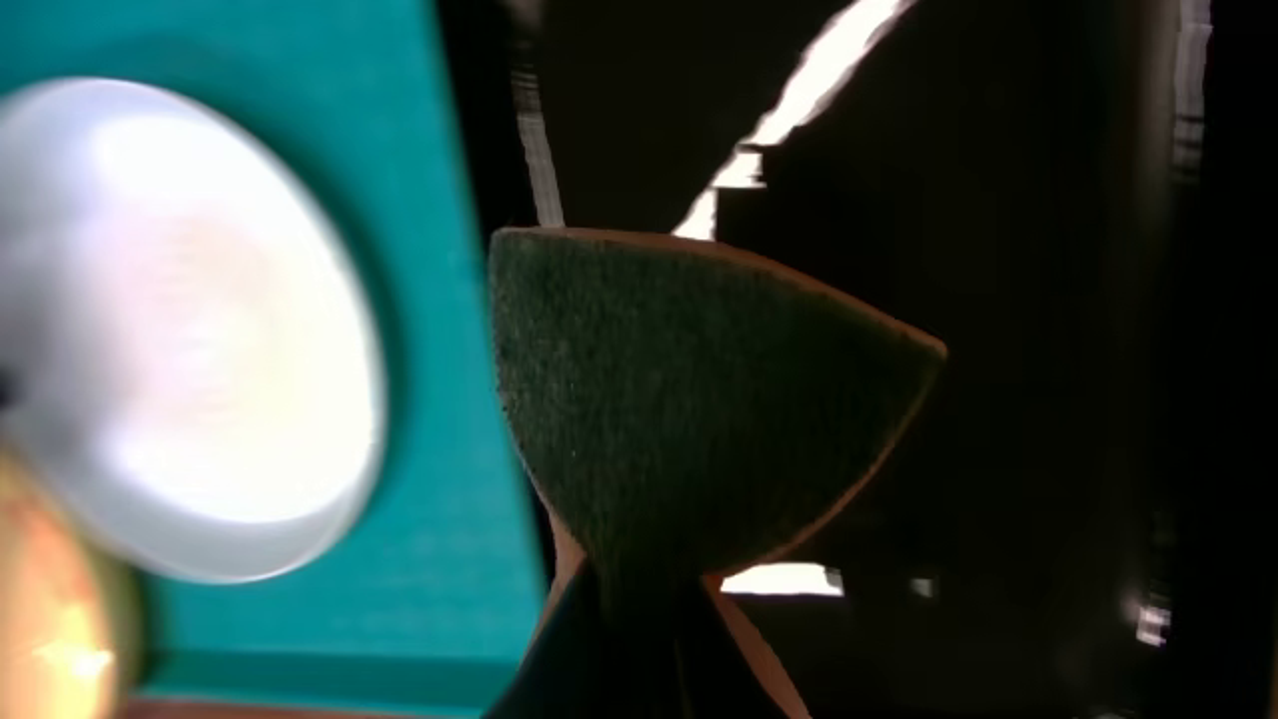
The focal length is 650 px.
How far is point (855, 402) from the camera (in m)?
0.079
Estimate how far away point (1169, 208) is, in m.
0.165
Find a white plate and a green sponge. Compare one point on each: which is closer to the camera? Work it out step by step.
White plate: at (192, 356), depth ≈ 25.2 cm
Green sponge: at (711, 386), depth ≈ 7.7 cm
Depths: 7.7 < 25.2
Closer: green sponge
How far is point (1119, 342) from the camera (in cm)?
17.6
